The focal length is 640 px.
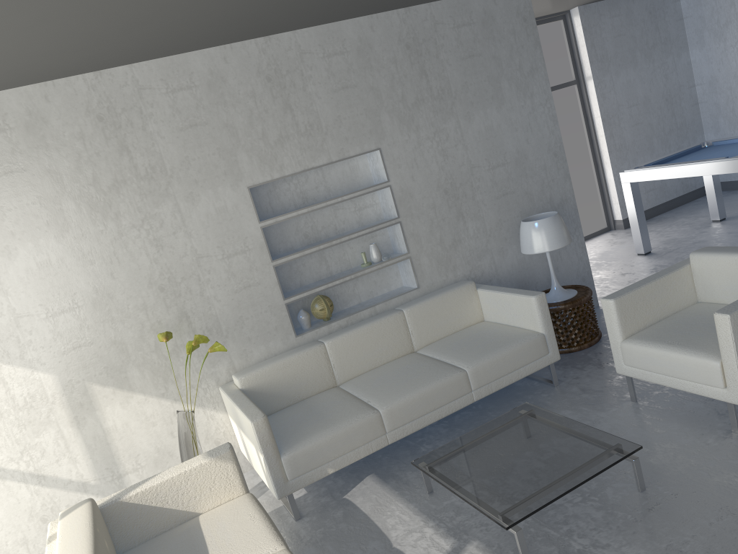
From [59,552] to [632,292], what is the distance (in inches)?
113

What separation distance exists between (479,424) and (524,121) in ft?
7.44

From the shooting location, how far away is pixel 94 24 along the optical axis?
8.82ft

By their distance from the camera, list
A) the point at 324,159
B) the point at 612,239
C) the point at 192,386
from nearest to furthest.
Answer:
the point at 192,386, the point at 324,159, the point at 612,239

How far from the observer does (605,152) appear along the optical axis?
7196mm

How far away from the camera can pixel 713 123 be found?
763cm

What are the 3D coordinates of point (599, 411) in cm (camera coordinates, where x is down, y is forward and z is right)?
(73, 347, 125)

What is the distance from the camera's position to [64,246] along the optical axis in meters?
3.48

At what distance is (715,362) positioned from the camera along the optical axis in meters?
2.87

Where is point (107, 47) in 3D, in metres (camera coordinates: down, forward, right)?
(-1.11, 3.10, -1.27)

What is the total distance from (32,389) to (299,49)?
2.50 metres

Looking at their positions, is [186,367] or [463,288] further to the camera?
[463,288]

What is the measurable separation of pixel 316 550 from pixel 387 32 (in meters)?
3.14

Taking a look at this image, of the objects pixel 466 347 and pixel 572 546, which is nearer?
pixel 572 546

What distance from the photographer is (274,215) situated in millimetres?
4169

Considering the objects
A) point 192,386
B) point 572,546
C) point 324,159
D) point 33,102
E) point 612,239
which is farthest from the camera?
point 612,239

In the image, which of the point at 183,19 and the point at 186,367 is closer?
the point at 183,19

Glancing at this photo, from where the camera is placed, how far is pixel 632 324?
11.2ft

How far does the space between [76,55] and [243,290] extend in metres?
1.55

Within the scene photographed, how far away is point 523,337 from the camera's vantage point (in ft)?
12.5

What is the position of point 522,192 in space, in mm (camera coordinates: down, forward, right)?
(-625, 4716, 1135)

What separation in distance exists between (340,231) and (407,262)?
1.67 ft

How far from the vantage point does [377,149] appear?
166 inches
